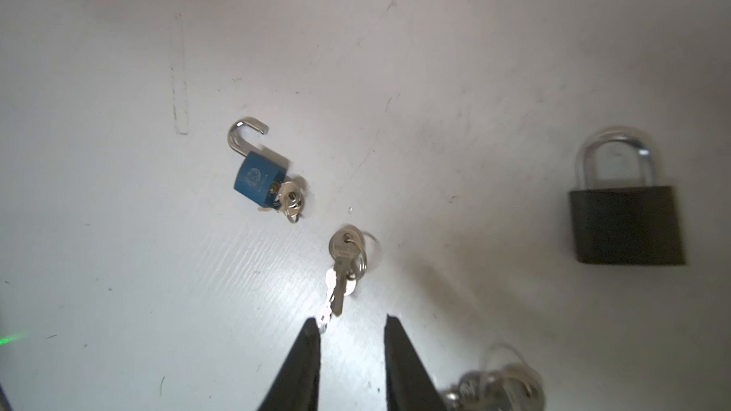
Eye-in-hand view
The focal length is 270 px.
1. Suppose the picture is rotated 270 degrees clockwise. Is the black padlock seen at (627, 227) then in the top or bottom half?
Top
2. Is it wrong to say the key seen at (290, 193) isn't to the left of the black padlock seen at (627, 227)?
Yes
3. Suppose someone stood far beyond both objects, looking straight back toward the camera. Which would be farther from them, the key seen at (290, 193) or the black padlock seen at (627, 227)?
The black padlock
